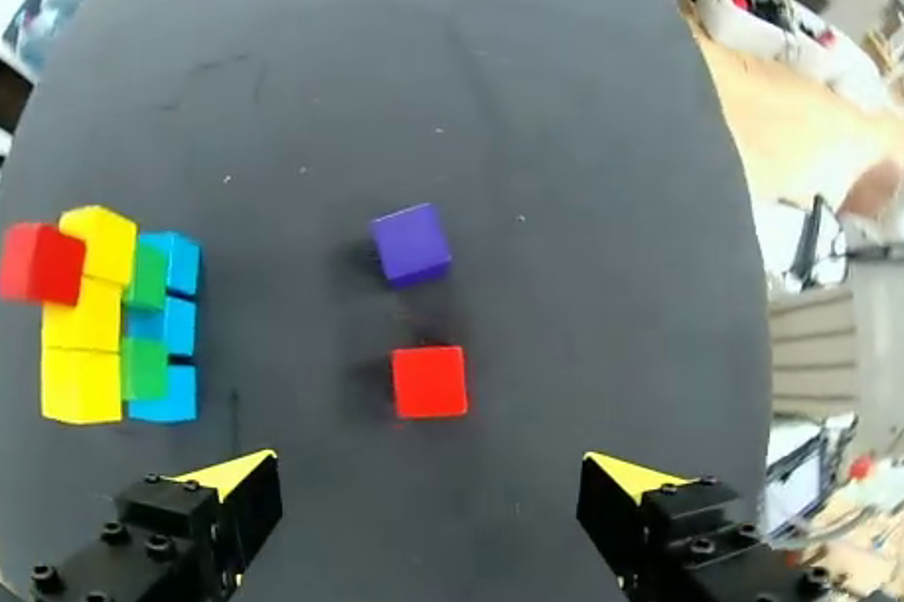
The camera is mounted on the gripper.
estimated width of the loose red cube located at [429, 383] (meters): 0.031
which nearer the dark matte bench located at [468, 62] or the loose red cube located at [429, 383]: loose red cube
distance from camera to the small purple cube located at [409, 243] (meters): 0.186
